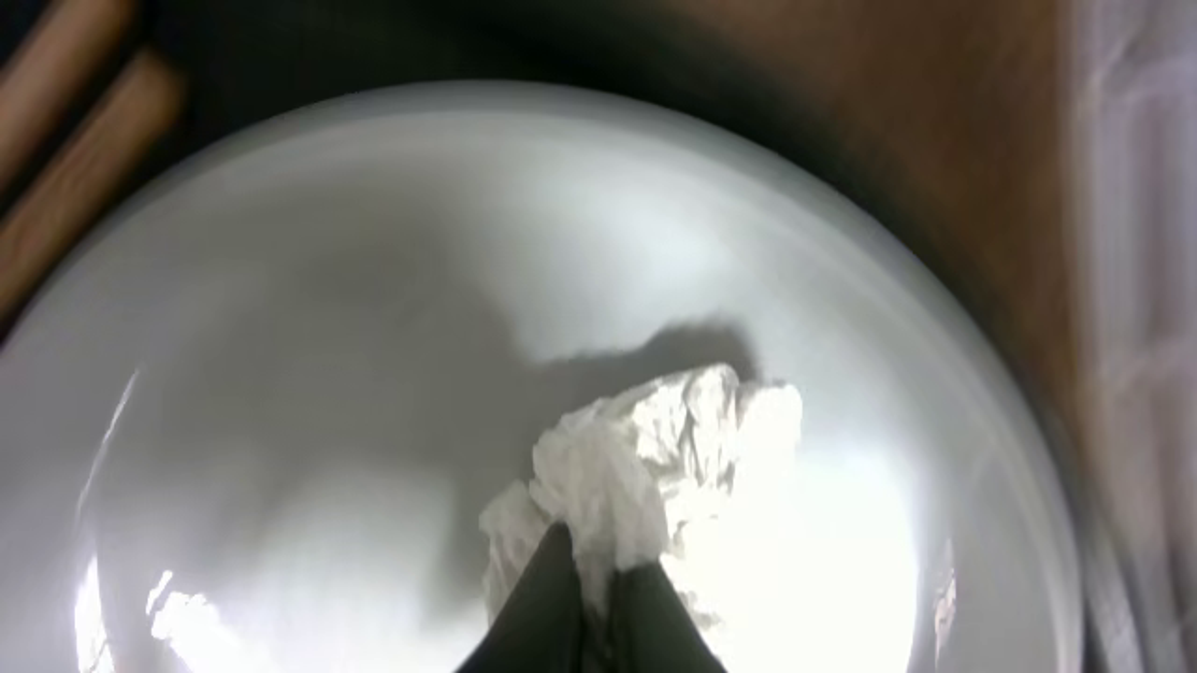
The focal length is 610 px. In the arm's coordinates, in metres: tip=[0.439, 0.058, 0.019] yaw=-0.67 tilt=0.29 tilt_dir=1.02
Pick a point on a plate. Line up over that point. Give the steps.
Plate: pixel (446, 255)
Where the gripper would land: (596, 507)
Error right in the image ≈ -0.027 m
Error up in the image ≈ 0.047 m
Image right, in the arm's axes = (cos(yaw), sin(yaw)) = (cos(-0.67), sin(-0.67)) = (0.784, -0.621)
Image up, in the arm's axes = (-sin(yaw), cos(yaw)) = (0.621, 0.784)
Move = error right × image right + error up × image up = -0.027 × (0.784, -0.621) + 0.047 × (0.621, 0.784) = (0.008, 0.054) m
Target = tip + move = (0.439, 0.058) + (0.008, 0.054) = (0.447, 0.112) m
Length of the move = √(0.008² + 0.054²) = 0.055 m
Lined up already (within 0.02 m)? 0.055 ≥ 0.02, so no
